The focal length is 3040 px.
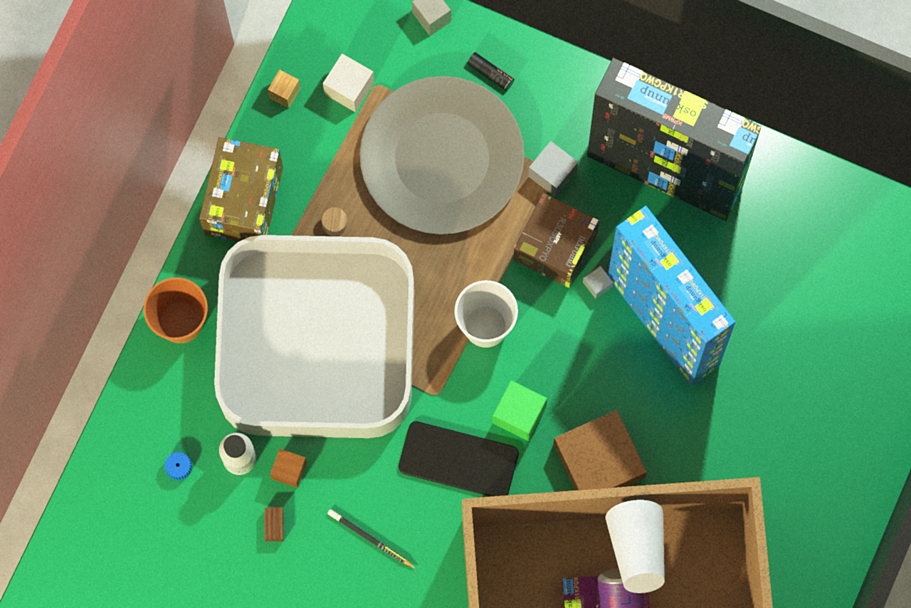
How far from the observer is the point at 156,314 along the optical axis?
168.21 inches

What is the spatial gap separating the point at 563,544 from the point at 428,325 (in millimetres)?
366

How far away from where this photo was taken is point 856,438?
4.254m

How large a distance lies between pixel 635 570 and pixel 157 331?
75.6 centimetres

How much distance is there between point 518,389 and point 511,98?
442mm

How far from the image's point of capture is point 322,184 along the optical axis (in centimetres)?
434.3

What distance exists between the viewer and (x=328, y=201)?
433.7 centimetres

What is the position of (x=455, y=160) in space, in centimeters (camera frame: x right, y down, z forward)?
(0.1, -20.5, 434.5)

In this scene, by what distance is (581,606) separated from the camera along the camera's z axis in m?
4.158

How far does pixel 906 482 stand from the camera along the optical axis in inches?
165.69

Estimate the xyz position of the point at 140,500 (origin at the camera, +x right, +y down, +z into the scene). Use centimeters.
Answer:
(-43.9, 27.4, 424.0)

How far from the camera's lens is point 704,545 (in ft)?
13.835

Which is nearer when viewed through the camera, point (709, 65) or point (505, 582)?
point (505, 582)

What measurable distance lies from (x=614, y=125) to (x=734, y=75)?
18.05 inches

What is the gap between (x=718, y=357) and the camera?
4.190 metres

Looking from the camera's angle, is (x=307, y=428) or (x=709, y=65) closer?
(x=307, y=428)

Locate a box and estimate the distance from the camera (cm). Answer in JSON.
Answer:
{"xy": [670, 296], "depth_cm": 401.9}
